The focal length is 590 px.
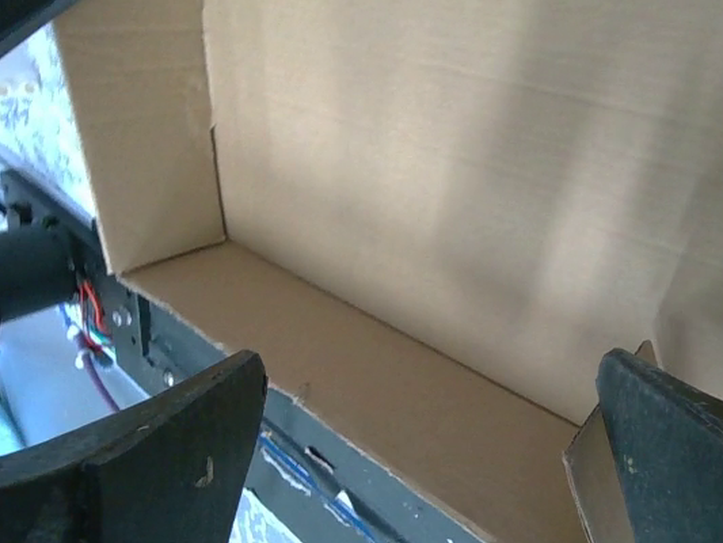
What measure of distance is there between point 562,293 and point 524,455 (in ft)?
0.182

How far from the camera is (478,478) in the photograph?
184 millimetres

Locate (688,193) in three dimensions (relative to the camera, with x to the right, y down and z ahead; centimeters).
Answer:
(9.2, -2.2, 15.5)

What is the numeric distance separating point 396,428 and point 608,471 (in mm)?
86

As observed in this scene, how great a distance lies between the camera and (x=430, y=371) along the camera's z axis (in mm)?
224

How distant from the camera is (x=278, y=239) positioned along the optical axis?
293 millimetres

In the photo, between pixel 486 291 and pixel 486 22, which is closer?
pixel 486 22

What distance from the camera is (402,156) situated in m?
0.224

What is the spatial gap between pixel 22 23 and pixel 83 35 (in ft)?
0.083

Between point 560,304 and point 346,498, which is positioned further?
point 346,498

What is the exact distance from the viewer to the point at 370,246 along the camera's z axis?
25.1 cm

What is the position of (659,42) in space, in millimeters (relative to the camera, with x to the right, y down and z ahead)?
(80, -61, 149)

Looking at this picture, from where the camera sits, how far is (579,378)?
0.199 metres

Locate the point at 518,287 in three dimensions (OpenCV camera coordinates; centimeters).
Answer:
(5.6, 0.6, 20.5)

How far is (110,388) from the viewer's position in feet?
1.703

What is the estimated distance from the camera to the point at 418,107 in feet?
0.692

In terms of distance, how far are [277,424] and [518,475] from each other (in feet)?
0.663

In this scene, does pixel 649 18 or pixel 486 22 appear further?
pixel 486 22

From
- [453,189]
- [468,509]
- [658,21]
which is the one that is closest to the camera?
[658,21]

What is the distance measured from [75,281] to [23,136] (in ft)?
0.386

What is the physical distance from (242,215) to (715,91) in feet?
0.729

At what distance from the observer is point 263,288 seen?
0.280m

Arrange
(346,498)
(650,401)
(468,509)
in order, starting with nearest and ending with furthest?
(650,401), (468,509), (346,498)
